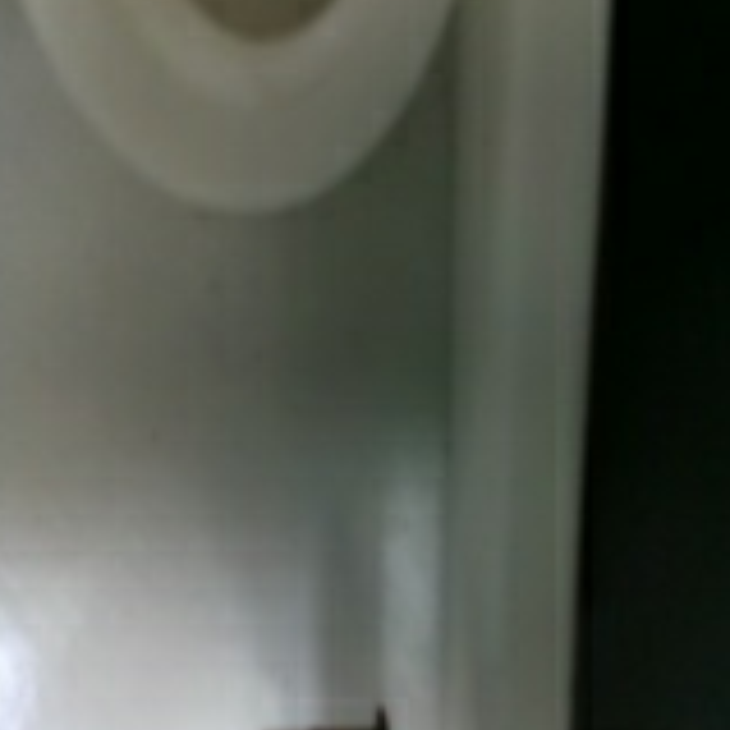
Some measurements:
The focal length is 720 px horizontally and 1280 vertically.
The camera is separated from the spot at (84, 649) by 11.4 centimeters.
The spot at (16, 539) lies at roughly 11.0 centimeters from the camera.
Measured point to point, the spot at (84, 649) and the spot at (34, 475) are 1.7 centimeters apart.
